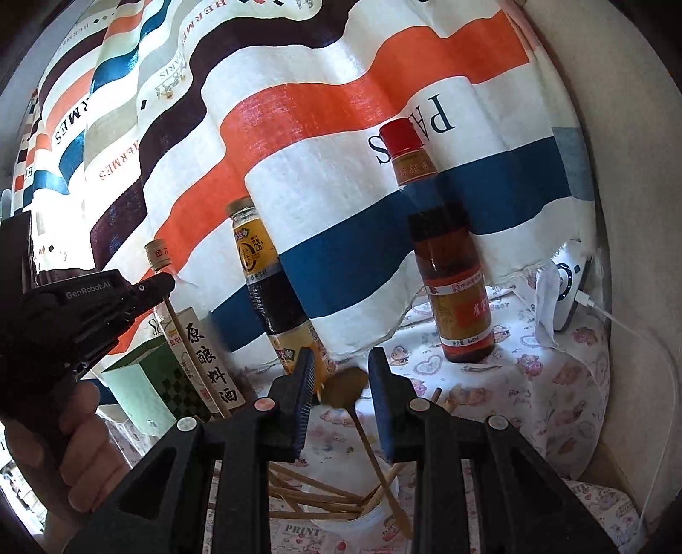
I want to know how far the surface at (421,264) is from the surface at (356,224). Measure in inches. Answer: Best guess: 3.3 inches.
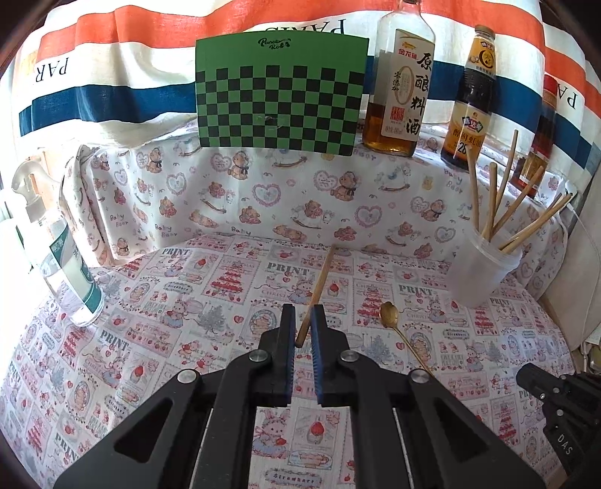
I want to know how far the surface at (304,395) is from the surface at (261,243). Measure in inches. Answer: Best guess: 8.6 inches.
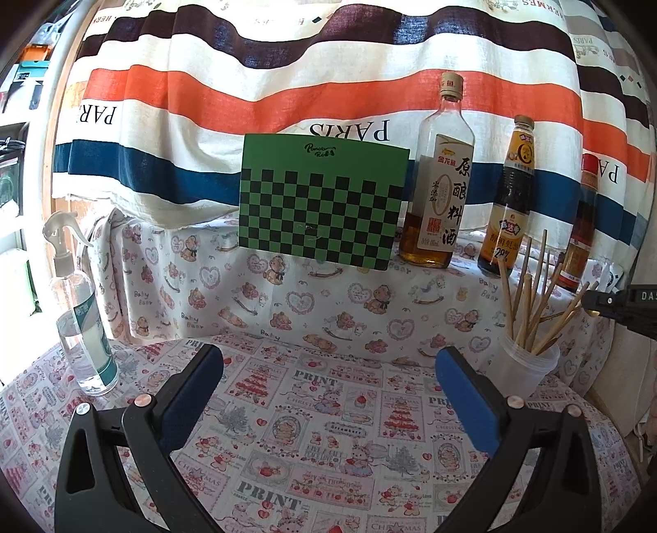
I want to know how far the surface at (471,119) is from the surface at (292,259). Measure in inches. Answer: Best guess: 12.4 inches.
